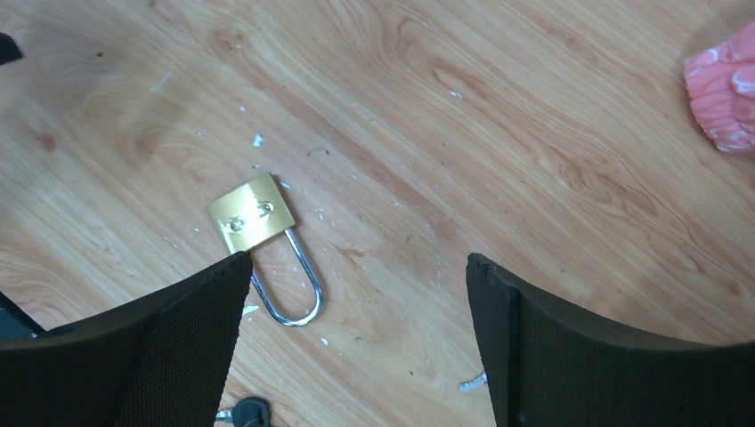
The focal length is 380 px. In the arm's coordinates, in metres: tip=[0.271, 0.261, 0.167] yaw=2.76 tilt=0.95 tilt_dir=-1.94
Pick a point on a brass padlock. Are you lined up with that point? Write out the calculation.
Brass padlock: at (250, 213)
Going straight down, the gripper lands at: (369, 251)
Gap right in the image ~ -0.088 m
Gap up in the image ~ 0.027 m
Image right, in the arm's axes = (cos(yaw), sin(yaw)) = (cos(2.76), sin(2.76)) = (-0.928, 0.372)
Image up, in the arm's axes = (-sin(yaw), cos(yaw)) = (-0.372, -0.928)
Move = gap right * image right + gap up * image up = -0.088 * (-0.928, 0.372) + 0.027 * (-0.372, -0.928) = (0.072, -0.058) m
Target = tip + move = (0.271, 0.261) + (0.072, -0.058) = (0.343, 0.203) m
Length of the move = sqrt(0.072**2 + (-0.058)**2) = 0.092 m
Lined up (within 0.02 m)? 0.092 >= 0.02, so no
